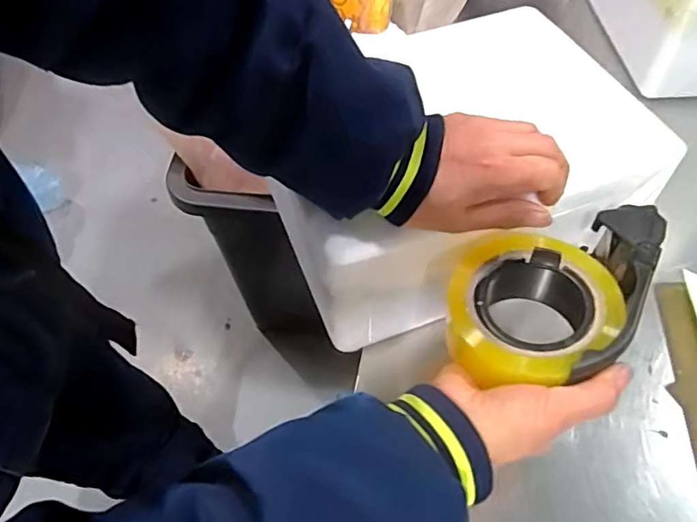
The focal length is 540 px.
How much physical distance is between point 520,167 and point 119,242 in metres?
1.359

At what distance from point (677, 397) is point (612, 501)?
109 mm

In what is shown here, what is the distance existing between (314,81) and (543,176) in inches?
6.19

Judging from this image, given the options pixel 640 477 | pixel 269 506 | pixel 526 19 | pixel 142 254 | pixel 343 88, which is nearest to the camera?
pixel 269 506

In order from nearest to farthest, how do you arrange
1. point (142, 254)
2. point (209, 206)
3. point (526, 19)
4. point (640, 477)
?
1. point (640, 477)
2. point (526, 19)
3. point (209, 206)
4. point (142, 254)

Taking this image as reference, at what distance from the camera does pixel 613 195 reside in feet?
1.364

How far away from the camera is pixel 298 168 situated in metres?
0.323

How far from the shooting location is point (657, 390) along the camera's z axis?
43.6 centimetres

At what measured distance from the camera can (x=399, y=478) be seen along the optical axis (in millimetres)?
253

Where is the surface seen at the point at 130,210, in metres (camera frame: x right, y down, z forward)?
(-0.613, -0.143, 1.514)

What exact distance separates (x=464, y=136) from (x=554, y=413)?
0.568ft

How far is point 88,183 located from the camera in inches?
59.39

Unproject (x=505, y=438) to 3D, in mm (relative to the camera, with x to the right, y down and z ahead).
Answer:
(87, 99, 299)

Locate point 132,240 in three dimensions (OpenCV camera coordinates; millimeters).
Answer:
(-596, -56, 1487)

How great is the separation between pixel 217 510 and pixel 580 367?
210 mm

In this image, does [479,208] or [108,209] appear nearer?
[479,208]

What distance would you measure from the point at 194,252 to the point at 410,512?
1347 mm

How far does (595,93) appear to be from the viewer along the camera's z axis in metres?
0.469

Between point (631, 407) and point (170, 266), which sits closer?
point (631, 407)

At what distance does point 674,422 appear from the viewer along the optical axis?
421 millimetres

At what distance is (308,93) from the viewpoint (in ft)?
0.939

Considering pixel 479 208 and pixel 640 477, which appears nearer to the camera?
pixel 479 208

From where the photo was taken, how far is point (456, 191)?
329 mm
